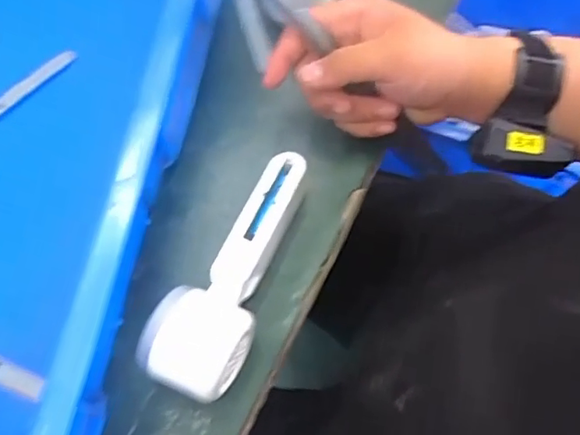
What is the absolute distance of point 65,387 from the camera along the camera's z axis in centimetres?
36.5

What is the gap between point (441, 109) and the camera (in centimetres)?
39.0

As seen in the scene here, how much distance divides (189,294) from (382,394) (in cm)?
15.8

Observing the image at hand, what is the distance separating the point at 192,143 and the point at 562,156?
0.27m

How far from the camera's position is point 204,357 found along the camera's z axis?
33.8 centimetres

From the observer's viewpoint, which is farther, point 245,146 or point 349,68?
point 245,146

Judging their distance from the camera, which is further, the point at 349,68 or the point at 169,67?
the point at 169,67

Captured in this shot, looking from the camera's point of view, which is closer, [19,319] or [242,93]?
[19,319]

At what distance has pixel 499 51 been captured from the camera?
0.38 m

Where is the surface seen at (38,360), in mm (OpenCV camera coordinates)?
(-175, 99, 377)

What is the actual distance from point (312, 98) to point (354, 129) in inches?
1.77

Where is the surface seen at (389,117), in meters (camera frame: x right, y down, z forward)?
(0.069, -0.070, 0.384)

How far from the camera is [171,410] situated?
1.191 feet

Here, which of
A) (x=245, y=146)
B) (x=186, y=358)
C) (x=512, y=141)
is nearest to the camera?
(x=186, y=358)

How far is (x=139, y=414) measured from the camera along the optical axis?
36.3 centimetres

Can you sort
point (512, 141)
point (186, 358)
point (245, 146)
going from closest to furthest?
point (186, 358)
point (512, 141)
point (245, 146)

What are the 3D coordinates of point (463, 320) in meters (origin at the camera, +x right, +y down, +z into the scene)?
(0.113, 0.067, 0.357)

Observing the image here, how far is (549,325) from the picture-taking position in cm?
29.8

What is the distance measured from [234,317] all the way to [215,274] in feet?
0.10

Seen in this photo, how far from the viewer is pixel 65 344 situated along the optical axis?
0.38m

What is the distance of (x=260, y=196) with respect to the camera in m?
0.37

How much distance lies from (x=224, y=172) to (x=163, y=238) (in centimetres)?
7.0

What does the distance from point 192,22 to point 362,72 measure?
0.17m
